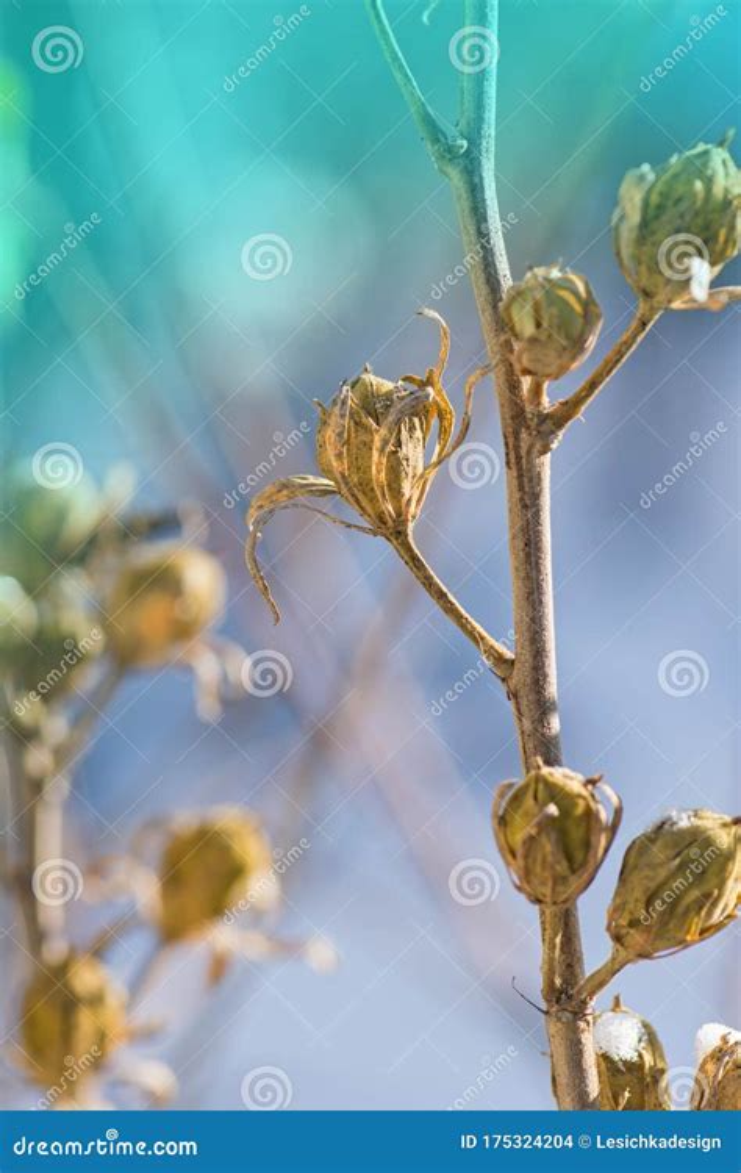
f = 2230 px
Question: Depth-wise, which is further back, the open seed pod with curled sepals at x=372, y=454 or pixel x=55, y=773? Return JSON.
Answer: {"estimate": "pixel x=55, y=773"}

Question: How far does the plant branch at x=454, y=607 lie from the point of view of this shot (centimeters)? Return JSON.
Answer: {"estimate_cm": 35}

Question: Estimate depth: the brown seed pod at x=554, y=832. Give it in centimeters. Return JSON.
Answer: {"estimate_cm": 32}

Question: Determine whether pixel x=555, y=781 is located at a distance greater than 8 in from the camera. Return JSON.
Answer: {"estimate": true}

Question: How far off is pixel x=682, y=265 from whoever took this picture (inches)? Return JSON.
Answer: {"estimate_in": 13}

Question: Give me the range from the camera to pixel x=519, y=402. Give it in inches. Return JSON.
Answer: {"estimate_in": 13}

